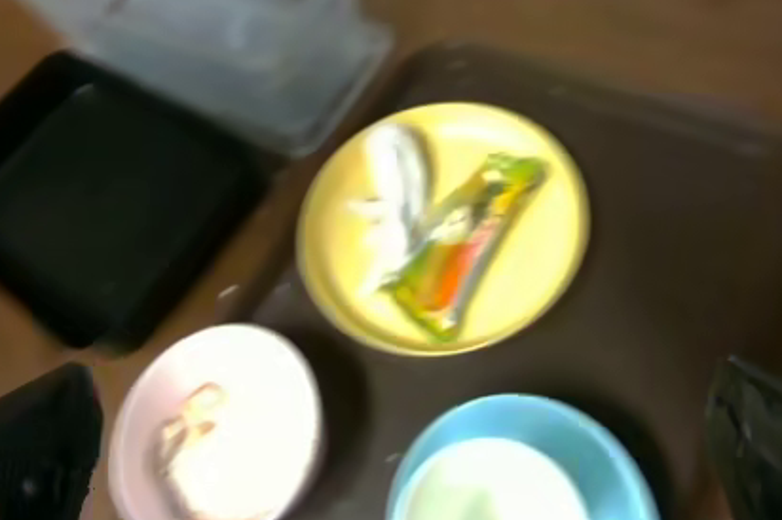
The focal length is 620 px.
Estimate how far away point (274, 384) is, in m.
0.372
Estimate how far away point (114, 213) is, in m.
0.490
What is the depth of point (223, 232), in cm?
44.5
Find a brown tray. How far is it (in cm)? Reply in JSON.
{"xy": [676, 298], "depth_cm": 36.1}
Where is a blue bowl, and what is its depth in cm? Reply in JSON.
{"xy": [534, 420], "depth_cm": 31.3}
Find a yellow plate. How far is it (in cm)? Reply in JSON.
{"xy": [465, 131], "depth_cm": 44.7}
